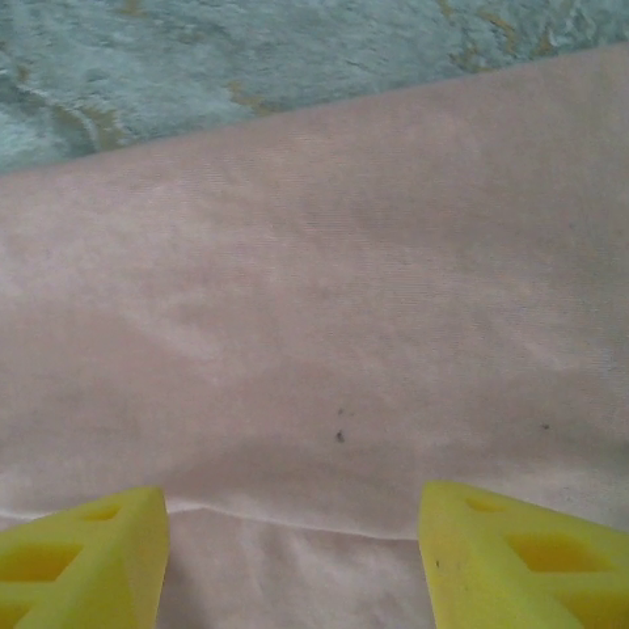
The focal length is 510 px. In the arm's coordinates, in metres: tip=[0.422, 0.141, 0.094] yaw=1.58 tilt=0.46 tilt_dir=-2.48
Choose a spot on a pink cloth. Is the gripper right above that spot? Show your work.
Pink cloth: pixel (283, 320)
Spot straight below the gripper: (357, 405)
Gap right in the picture: about -0.025 m
Gap up in the picture: about 0.028 m
Picture right, in the arm's axes = (cos(yaw), sin(yaw)) = (cos(1.58), sin(1.58)) = (-0.009, 1.000)
Picture up, in the arm's axes = (-sin(yaw), cos(yaw)) = (-1.000, -0.009)
Move = gap right * picture right + gap up * picture up = -0.025 * (-0.009, 1.000) + 0.028 * (-1.000, -0.009) = (-0.028, -0.025) m
Target = tip + move = (0.422, 0.141) + (-0.028, -0.025) = (0.394, 0.116) m
Length of the move = sqrt((-0.028)^2 + (-0.025)^2) = 0.038 m
Lined up (within 0.02 m)? 0.038 >= 0.02, so no
